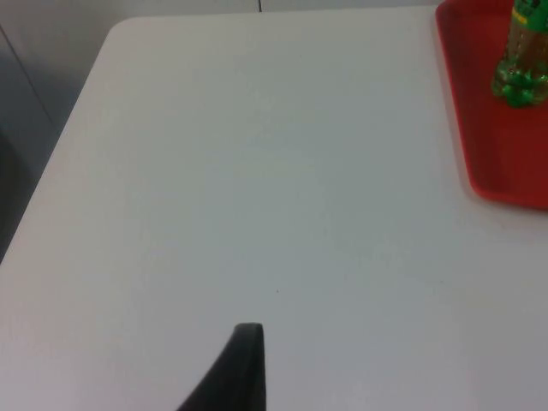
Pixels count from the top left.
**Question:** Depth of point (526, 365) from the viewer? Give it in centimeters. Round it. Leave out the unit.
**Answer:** 40

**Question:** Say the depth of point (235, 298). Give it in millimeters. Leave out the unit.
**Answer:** 449

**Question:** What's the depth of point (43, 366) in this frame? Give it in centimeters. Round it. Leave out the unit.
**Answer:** 42

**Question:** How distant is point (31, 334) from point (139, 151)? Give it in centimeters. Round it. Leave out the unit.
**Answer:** 22

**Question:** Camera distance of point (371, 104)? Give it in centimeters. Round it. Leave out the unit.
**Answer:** 60

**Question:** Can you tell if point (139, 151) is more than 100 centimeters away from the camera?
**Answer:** no

